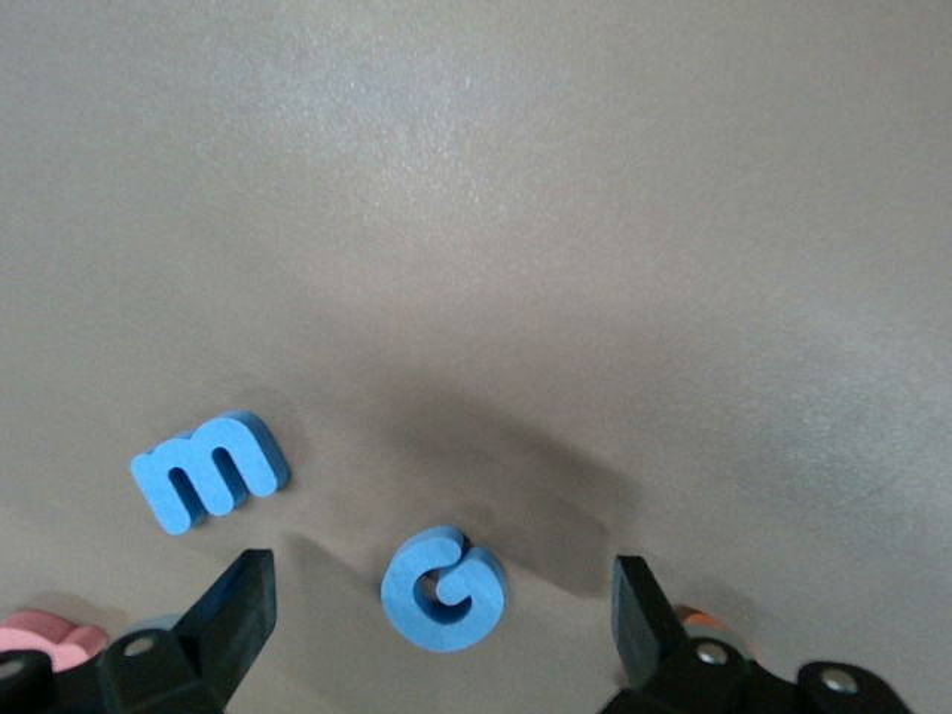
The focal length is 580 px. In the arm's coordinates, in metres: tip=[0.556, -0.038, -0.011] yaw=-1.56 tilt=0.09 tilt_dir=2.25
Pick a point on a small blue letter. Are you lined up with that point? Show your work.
Small blue letter: at (448, 624)
Where the gripper would land: (444, 581)
Error right in the picture ≈ 0.002 m
Error up in the picture ≈ -0.005 m
Picture right, in the arm's axes = (cos(yaw), sin(yaw)) = (cos(-1.56), sin(-1.56)) = (0.011, -1.000)
Picture up, in the arm's axes = (-sin(yaw), cos(yaw)) = (1.000, 0.011)
Move = error right × picture right + error up × picture up = 0.002 × (0.011, -1.000) + (-0.005) × (1.000, 0.011) = (-0.005, -0.002) m
Target = tip + move = (0.556, -0.038) + (-0.005, -0.002) = (0.551, -0.040) m
Length of the move = √((-0.005)² + (-0.002)²) = 0.005 m
Lined up (within 0.02 m)? 0.005 < 0.02, so yes
